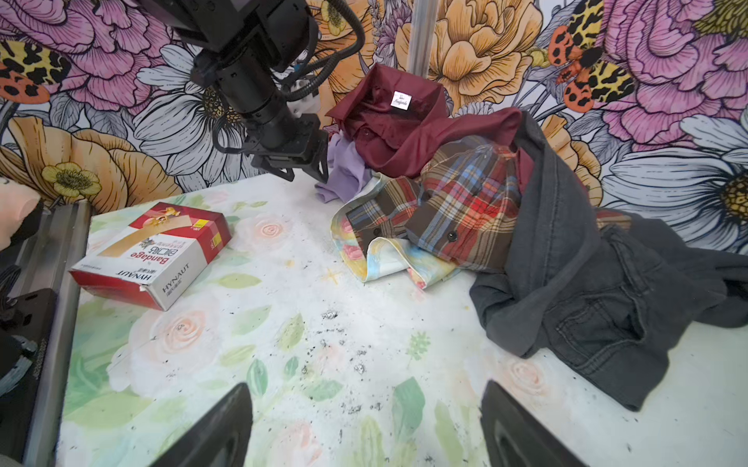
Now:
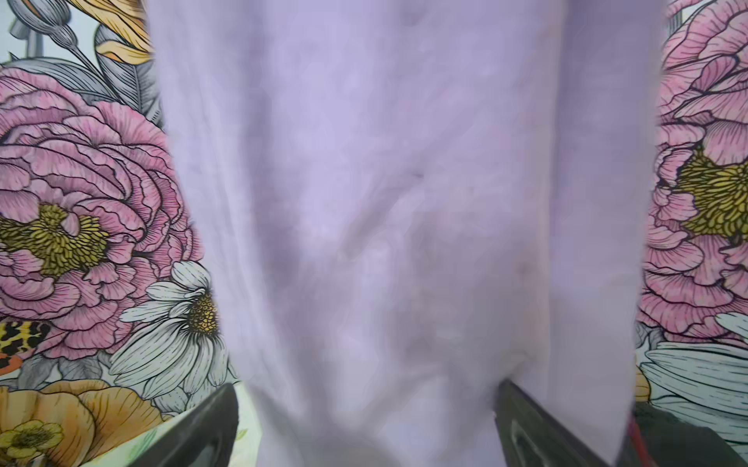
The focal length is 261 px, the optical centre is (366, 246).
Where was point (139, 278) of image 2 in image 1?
[152, 33]
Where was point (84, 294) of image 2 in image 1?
[98, 33]
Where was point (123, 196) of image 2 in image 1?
out of view
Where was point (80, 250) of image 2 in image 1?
out of view
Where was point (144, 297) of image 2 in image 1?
[159, 59]
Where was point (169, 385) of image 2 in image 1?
[189, 167]
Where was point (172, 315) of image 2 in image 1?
[188, 91]
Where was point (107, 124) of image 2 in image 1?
out of view
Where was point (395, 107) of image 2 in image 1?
out of view
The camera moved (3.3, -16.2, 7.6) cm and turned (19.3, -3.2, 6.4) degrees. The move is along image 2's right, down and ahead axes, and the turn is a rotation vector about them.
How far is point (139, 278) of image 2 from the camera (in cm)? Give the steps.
Same point in image 1: (152, 33)
Lens distortion: small, but non-square pixels can throw off triangulation
Depth by eye ≈ 40.9 cm
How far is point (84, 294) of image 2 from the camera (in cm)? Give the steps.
Same point in image 1: (98, 33)
Lens distortion: small, but non-square pixels can throw off triangulation
Depth by eye ≈ 37.8 cm
